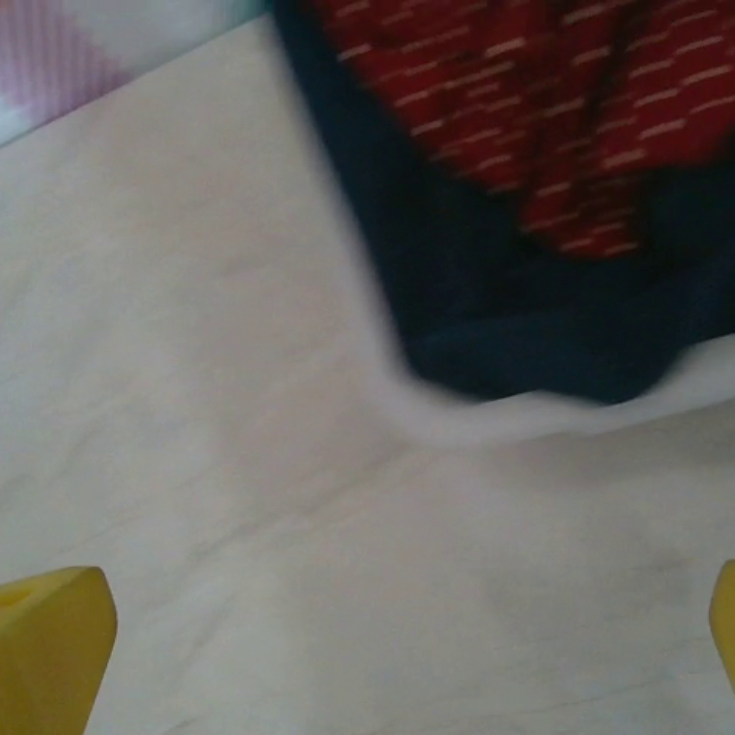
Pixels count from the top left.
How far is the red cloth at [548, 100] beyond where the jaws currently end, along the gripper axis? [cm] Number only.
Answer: 18.6
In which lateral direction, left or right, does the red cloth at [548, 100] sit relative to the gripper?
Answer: right
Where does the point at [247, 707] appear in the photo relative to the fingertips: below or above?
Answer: below
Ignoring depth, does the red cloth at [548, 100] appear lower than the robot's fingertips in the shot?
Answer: no
